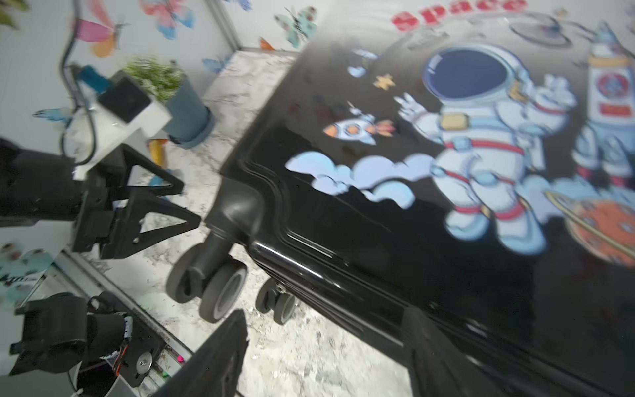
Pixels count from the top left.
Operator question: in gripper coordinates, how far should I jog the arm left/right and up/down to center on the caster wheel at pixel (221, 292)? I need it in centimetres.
It's 8.5 centimetres to the left and 6.7 centimetres down in the gripper's frame.
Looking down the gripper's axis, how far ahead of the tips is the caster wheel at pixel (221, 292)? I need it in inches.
About 2.9 inches.
